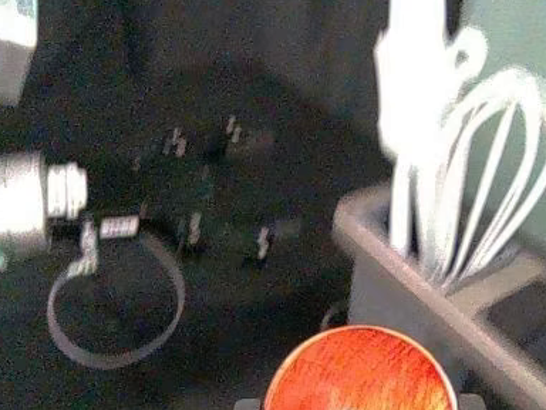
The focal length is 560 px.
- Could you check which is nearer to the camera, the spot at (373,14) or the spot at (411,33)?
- the spot at (411,33)
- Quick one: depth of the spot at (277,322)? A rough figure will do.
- 42 centimeters
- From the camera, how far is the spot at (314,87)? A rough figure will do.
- 90 centimeters
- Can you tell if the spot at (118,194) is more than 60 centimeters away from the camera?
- no
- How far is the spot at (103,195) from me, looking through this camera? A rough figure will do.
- 35 centimeters
